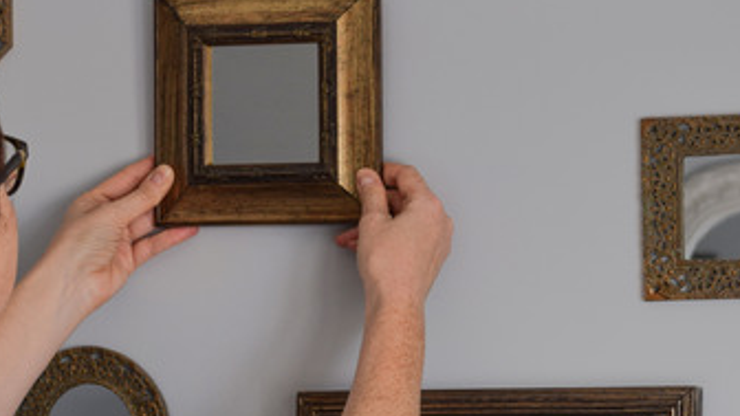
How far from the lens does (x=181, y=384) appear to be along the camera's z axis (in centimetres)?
187

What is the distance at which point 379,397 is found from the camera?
62.1 inches

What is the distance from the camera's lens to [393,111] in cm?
181

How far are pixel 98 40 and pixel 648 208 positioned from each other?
0.69 m

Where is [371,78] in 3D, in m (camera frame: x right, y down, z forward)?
(0.00, -0.15, 1.79)

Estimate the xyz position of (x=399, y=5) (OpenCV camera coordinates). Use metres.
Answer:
(0.03, -0.23, 1.81)

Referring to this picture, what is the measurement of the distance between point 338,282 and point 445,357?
153 mm

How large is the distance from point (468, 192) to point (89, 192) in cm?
45

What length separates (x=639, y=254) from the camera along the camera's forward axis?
1.74 m

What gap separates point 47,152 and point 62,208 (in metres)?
0.07

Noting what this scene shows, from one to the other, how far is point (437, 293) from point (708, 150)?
347 millimetres

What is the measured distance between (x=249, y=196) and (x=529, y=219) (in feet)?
1.07

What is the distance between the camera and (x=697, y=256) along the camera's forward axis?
1.73 metres

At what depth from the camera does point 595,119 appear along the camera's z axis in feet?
5.75

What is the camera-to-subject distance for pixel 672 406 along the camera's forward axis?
5.60 feet

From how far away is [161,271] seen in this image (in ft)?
6.16

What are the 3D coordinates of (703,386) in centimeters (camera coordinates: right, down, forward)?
(37, 20, 172)

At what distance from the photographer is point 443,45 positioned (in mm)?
1797
